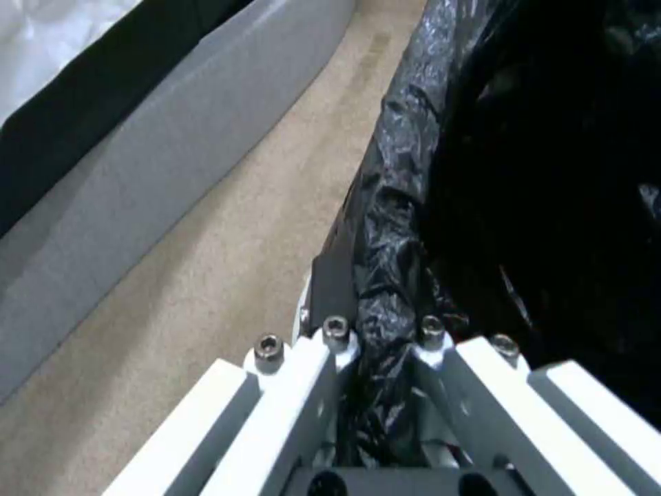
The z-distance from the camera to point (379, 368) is 9.4 centimetres.
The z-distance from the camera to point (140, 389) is 46.5 centimetres.
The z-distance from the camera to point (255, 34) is 60.6 centimetres.
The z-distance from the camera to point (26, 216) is 39.3 centimetres.
